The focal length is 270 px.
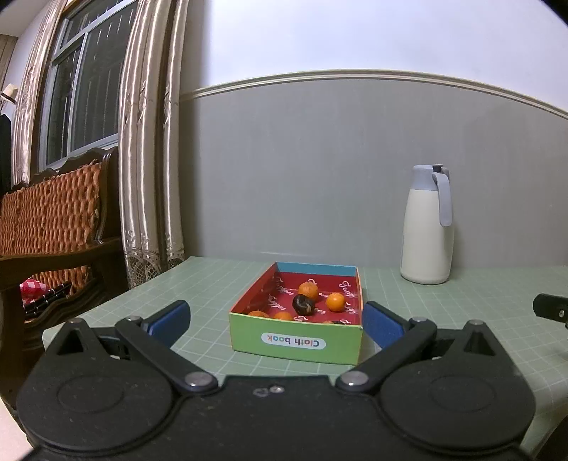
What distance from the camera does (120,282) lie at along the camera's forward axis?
77.0 centimetres

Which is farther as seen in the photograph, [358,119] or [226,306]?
[358,119]

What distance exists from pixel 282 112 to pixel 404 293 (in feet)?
1.890

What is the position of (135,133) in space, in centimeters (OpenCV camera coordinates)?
(-43.8, -32.5, 67.5)

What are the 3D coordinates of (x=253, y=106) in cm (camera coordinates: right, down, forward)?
(-7.7, -40.0, 71.9)

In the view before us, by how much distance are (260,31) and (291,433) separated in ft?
3.202

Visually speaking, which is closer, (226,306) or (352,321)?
(352,321)

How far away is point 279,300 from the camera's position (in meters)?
0.487

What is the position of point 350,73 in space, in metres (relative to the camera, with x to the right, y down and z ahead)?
(0.202, -0.474, 0.626)

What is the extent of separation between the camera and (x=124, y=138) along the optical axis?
690 millimetres

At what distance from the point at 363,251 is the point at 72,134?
1613 millimetres

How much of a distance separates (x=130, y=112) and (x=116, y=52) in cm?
101.8

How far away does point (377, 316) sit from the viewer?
0.121 metres

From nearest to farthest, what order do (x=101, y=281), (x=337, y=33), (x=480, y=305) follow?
(x=480, y=305) → (x=337, y=33) → (x=101, y=281)

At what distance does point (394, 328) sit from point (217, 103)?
2.742 ft

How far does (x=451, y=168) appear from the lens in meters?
0.598

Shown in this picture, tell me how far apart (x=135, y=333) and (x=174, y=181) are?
74.3 centimetres

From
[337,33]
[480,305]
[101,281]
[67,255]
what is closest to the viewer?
[480,305]

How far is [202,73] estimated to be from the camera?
761 mm

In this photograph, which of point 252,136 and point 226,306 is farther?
point 252,136

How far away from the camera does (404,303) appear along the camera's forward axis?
454 millimetres

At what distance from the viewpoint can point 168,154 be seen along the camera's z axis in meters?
0.711

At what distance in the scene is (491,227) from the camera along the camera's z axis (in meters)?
0.587
